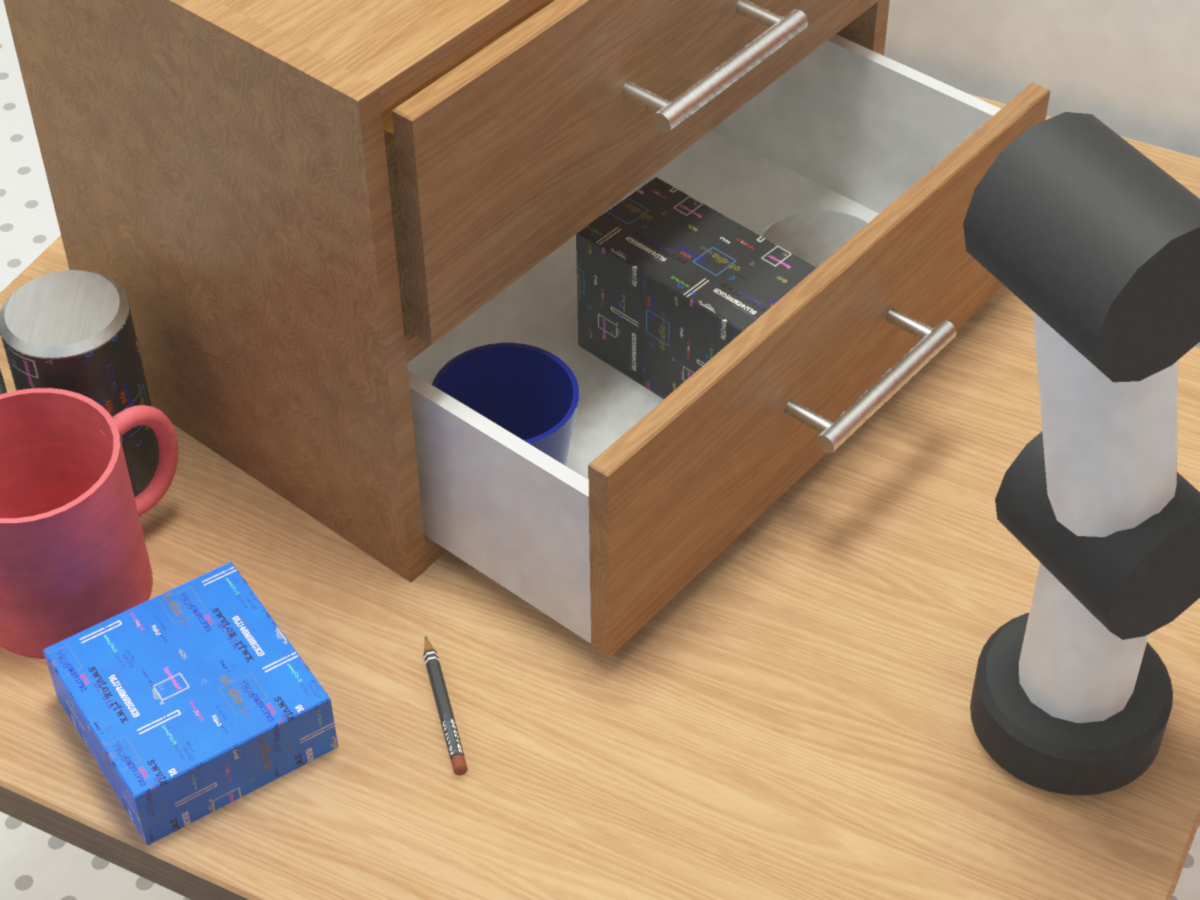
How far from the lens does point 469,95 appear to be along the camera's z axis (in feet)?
3.08

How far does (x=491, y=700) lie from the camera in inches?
42.00

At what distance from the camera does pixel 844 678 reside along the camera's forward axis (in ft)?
3.53

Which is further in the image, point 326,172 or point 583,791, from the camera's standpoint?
point 583,791

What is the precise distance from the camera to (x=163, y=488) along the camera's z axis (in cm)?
112.8

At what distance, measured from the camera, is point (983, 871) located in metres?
0.99

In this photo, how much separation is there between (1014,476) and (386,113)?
0.40 metres

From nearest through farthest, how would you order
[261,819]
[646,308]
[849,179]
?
[261,819] → [646,308] → [849,179]

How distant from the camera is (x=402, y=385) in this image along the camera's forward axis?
3.368 feet

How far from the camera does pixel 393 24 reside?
93.8 cm

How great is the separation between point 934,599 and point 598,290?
249 millimetres

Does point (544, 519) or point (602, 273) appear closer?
point (544, 519)

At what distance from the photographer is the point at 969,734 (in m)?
1.05

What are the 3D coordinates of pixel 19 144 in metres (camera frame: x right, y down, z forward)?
(-0.646, -0.340, 2.383)

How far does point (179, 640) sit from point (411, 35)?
1.049 ft

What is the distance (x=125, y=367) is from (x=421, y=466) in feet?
0.53

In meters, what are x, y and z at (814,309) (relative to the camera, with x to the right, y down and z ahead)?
(0.107, -0.070, 1.064)
